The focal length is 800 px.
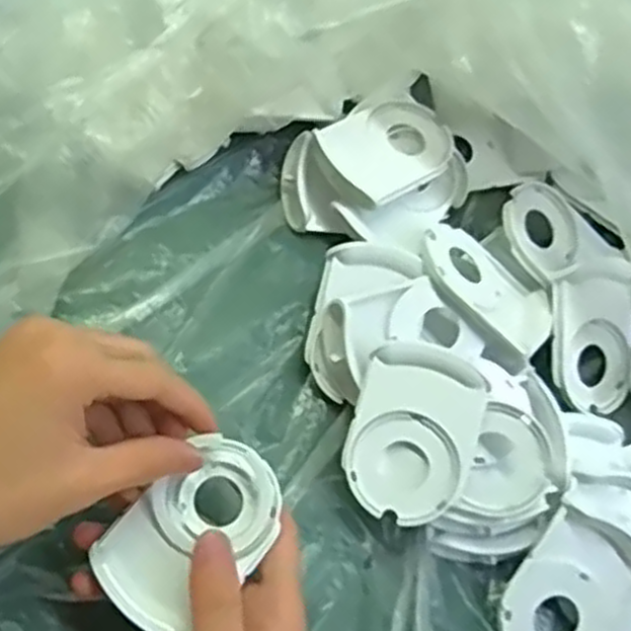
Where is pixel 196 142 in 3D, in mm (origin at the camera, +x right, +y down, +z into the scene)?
(-64, -94, 420)

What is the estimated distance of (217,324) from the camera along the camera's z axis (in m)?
0.414

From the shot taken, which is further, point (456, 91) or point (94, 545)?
point (456, 91)

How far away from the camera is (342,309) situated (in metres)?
0.409

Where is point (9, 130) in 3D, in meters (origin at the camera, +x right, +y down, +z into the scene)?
(-0.154, -0.094, 0.381)

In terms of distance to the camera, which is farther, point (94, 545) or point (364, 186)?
point (364, 186)

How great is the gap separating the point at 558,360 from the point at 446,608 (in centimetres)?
14.2

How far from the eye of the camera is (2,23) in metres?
0.436

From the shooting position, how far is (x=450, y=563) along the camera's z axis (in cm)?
41.9

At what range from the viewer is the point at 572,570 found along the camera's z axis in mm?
411

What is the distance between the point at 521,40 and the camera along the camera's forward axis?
414 millimetres

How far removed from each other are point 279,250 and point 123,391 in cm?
18.0

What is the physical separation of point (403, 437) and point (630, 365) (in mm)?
154

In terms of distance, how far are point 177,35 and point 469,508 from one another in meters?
0.267

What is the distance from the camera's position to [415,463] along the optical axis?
398mm

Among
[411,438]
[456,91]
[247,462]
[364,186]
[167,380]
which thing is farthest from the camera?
[456,91]

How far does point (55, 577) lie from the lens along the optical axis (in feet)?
1.192

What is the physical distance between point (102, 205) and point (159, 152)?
0.143 ft

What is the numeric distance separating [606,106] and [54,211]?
11.84 inches

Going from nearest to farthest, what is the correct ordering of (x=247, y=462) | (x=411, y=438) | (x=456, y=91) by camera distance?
(x=247, y=462) → (x=411, y=438) → (x=456, y=91)

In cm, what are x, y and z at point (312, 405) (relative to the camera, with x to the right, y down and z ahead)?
(-0.3, 4.7, 42.9)

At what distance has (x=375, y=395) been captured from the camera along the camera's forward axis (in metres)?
0.404

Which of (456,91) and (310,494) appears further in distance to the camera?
(456,91)
